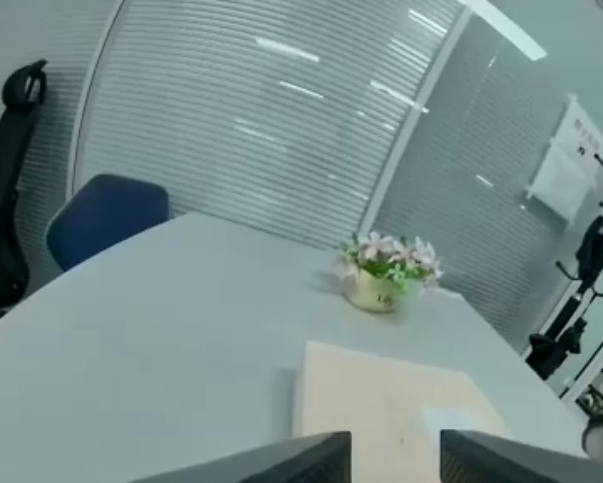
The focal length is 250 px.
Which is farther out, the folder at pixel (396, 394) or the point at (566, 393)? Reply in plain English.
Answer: Looks like the point at (566, 393).
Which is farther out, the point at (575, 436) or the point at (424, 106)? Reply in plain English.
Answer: Looks like the point at (424, 106).
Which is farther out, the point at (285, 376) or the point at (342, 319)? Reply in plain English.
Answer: Looks like the point at (342, 319).
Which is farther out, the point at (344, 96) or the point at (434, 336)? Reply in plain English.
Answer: Looks like the point at (344, 96).
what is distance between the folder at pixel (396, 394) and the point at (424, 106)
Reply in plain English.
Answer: roughly 0.826 m
